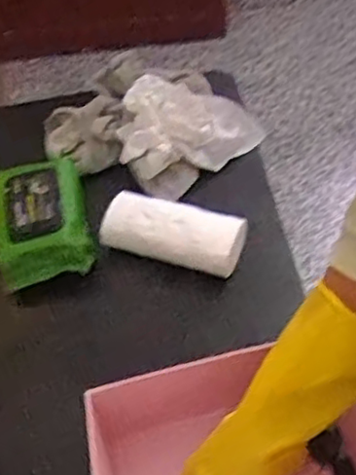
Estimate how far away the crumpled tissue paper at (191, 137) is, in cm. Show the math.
Edge pixels: (135, 179), (244, 107)
True span ≈ 16.0 cm
Span in pixels = sqrt((244 - 135)^2 + (179 - 107)^2) = 131 px
Focal length ≈ 650 px
Distance = focal length * true span / span in pixels = 650 * 16.0 / 131 = 79.4 cm
